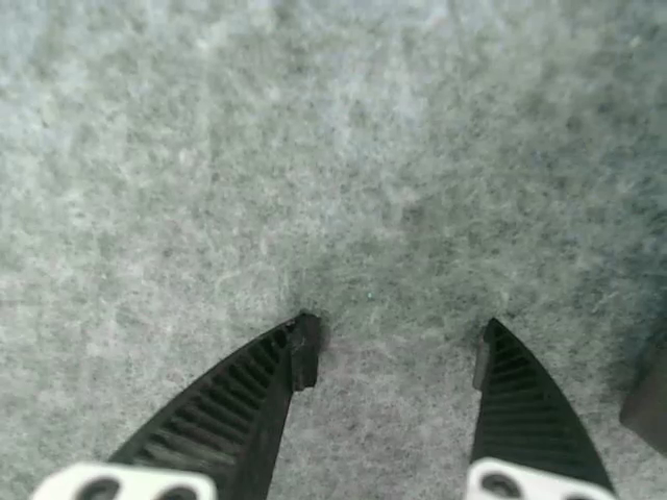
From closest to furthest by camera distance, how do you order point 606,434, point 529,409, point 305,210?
point 529,409 < point 305,210 < point 606,434

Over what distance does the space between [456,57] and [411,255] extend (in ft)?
0.149

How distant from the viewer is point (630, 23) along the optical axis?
0.317 ft

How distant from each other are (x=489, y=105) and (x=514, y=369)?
0.058m

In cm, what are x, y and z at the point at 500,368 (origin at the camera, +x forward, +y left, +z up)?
(10.6, -3.5, -2.6)

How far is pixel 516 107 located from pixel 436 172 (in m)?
0.022

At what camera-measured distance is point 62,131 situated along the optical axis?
0.105 meters

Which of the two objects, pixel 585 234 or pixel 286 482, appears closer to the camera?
pixel 585 234

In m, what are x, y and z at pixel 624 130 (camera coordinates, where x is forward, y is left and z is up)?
(0.104, -0.062, 0.026)

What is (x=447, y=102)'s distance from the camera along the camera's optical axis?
4.04 inches

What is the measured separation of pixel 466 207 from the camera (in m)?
0.111

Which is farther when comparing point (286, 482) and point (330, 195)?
point (286, 482)

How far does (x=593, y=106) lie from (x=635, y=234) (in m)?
0.033

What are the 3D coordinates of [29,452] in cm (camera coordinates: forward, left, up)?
(14.0, 9.4, -6.0)

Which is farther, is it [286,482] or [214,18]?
[286,482]

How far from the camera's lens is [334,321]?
12.2 centimetres

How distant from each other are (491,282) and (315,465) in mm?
75

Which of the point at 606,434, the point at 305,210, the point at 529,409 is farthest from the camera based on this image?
the point at 606,434

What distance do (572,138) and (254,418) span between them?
89mm

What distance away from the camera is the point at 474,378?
0.388ft

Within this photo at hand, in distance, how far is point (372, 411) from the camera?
13.3 centimetres

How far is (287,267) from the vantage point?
0.117m

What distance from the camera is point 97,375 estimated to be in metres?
0.129
